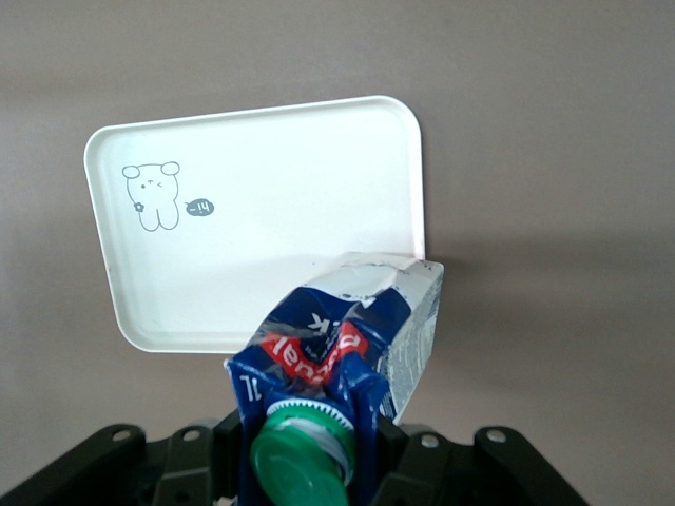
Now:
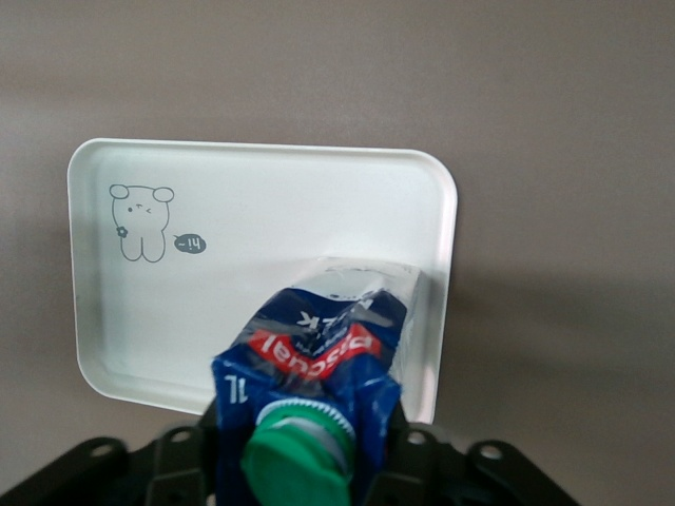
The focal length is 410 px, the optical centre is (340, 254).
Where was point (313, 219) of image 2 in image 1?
[303, 169]
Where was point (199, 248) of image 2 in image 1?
[208, 210]
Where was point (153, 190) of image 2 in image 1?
[161, 166]
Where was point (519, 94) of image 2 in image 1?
[461, 35]
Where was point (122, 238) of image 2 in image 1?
[140, 213]
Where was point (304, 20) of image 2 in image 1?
out of view
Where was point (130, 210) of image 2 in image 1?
[143, 186]
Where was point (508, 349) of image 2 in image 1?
[481, 255]
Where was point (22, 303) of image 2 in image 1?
[61, 284]
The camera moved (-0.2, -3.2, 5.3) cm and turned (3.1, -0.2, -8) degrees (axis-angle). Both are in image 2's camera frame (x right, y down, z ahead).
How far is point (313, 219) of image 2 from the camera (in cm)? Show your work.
Match in image 1: (303, 169)
Lens distortion: small
Without the rotation = (303, 169) rotated by (-3.1, 0.2, 8) degrees = (315, 188)
Disparity in y = 188 - 219 = -31 px
Pixels from centre = 188 - 254 = -66 px
Depth = (focal length × move down - pixels from centre × move ahead) / disparity = (410 × (-3.2) - (-66) × 5.3) / (-31) = (-1312 - (-349.8)) / (-31) = -962.2 / (-31) = 31.0 cm
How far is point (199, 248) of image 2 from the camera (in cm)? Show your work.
Match in image 1: (208, 210)
Lens distortion: small
Without the rotation = (208, 210) rotated by (-3.1, 0.2, 8) degrees = (216, 215)
Disparity in y = 215 - 248 = -33 px
Pixels from centre = 215 - 254 = -39 px
Depth = (focal length × move down - pixels from centre × move ahead) / disparity = (410 × (-3.2) - (-39) × 5.3) / (-33) = (-1312 - (-206.7)) / (-33) = -1105.3 / (-33) = 33.5 cm
